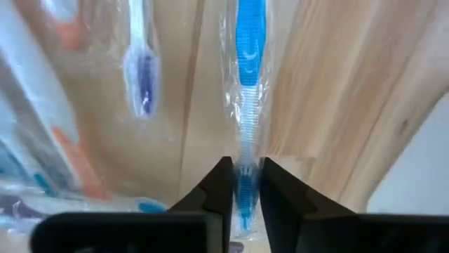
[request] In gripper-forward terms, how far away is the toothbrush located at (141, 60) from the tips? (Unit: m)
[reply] 0.012 meters
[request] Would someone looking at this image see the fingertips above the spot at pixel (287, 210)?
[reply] yes
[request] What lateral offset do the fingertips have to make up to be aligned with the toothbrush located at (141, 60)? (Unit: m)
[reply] 0.049 meters to the left
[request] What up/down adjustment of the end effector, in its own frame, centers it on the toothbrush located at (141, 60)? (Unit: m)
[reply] 0.048 meters up
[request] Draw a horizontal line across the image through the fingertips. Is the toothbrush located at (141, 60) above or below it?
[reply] above
